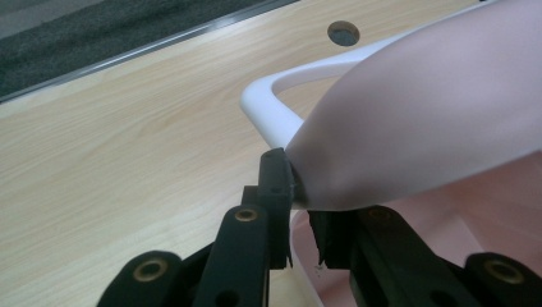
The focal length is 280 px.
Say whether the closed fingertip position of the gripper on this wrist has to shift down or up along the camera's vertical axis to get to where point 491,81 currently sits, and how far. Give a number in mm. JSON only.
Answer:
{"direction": "up", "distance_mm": 21}

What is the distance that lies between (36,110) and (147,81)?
0.136 m

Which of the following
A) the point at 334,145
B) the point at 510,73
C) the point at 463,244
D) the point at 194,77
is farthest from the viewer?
the point at 194,77

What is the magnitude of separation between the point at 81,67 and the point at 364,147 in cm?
133.7

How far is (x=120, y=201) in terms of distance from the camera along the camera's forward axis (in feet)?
1.017

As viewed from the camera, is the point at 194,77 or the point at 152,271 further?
the point at 194,77

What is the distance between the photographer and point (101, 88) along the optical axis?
357 millimetres

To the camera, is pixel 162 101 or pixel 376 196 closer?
pixel 376 196

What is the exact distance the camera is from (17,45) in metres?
1.116

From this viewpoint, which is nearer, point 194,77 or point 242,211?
point 242,211

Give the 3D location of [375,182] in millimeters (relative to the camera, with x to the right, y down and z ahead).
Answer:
(25, 7, 67)

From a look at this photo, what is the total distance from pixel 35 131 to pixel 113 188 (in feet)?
0.411

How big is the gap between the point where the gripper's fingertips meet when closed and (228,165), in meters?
0.228

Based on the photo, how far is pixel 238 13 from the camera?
4.010 ft

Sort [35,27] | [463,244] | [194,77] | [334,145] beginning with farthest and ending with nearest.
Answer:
[35,27] → [194,77] → [463,244] → [334,145]

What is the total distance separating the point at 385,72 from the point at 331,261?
0.185 ft

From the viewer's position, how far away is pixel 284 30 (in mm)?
411

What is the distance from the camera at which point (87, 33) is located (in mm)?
1149

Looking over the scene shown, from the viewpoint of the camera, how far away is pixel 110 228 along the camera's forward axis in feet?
0.983

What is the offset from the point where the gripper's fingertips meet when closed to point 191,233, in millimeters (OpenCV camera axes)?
(-97, 80, 190)

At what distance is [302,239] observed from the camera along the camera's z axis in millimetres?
297

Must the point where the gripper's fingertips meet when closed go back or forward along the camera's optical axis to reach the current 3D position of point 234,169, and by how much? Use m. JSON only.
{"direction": "forward", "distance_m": 0.219}

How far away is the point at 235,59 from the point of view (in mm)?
388

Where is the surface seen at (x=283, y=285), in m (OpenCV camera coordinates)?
(0.013, 0.139, 0.291)

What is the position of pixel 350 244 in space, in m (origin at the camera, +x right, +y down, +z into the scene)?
(0.023, 0.026, 0.079)

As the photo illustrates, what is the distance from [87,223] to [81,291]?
0.067m

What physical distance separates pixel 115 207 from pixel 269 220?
0.947 ft
